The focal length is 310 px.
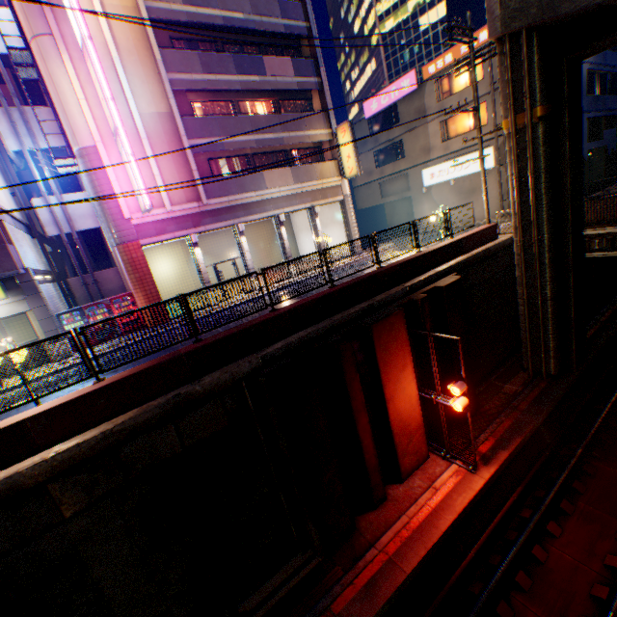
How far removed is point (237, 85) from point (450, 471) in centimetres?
2167

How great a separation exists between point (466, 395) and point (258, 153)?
18.6 meters

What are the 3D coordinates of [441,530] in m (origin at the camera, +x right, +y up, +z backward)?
(3.84, -6.43, -8.93)

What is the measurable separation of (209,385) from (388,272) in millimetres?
7045

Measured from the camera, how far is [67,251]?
2358 cm

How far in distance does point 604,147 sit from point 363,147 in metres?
19.9

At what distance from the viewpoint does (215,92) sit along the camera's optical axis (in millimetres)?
18328

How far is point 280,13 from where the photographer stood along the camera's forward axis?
1870cm

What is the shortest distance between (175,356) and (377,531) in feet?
26.2

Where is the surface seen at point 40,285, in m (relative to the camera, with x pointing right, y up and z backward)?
(-13.12, 1.11, -15.12)

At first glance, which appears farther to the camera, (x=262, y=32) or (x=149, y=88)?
(x=262, y=32)

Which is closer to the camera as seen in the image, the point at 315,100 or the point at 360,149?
the point at 315,100

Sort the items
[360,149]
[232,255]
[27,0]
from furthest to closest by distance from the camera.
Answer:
[360,149]
[232,255]
[27,0]

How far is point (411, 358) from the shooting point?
34.4 feet

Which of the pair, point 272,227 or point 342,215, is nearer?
point 342,215

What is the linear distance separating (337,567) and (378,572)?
1120mm

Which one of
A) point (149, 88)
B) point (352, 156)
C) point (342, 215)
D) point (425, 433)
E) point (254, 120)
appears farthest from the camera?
point (342, 215)

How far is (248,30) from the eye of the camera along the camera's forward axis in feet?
61.3

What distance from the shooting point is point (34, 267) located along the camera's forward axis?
605 inches

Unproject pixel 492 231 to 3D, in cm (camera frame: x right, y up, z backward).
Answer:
(870, 363, -1461)

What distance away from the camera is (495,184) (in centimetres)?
2356

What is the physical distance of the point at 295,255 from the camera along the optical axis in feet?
96.8

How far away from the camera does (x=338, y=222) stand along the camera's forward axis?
2398cm
